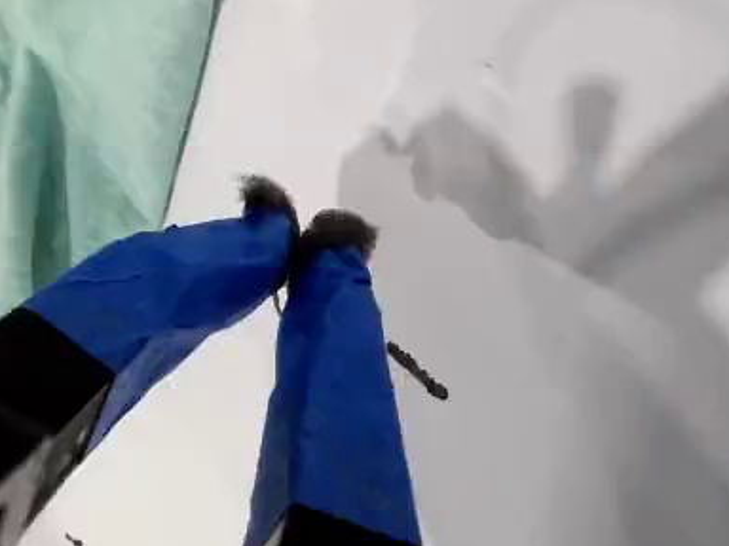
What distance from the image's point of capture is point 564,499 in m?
0.188

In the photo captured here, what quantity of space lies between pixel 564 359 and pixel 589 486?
25 millimetres

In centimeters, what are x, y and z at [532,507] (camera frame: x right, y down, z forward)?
(3.5, 4.9, 19.4)

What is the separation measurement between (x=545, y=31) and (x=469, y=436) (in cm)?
8.4

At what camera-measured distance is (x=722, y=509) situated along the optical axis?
0.167 metres

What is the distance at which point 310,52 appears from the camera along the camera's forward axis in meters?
0.219

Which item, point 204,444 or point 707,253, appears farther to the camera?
point 204,444

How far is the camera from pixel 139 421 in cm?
28.7

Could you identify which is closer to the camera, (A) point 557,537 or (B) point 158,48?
(A) point 557,537

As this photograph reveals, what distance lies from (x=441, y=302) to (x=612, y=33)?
0.209 feet

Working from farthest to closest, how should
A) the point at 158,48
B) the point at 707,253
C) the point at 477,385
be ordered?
1. the point at 158,48
2. the point at 477,385
3. the point at 707,253

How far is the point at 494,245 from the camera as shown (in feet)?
0.631

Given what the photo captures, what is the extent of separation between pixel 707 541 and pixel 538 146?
0.079m

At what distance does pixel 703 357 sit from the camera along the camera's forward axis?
0.167 meters

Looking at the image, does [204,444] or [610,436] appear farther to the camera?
[204,444]

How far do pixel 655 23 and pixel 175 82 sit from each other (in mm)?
133

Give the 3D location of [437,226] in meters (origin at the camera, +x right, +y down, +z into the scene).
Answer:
(0.015, -0.010, 0.201)

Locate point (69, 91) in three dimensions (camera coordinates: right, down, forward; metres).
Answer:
(-0.090, -0.056, 0.284)

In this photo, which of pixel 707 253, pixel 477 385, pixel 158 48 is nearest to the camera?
pixel 707 253

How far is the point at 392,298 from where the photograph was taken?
0.696 feet

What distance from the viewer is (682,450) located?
171 mm

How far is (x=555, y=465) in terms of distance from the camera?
0.619ft

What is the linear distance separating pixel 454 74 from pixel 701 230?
0.193 feet
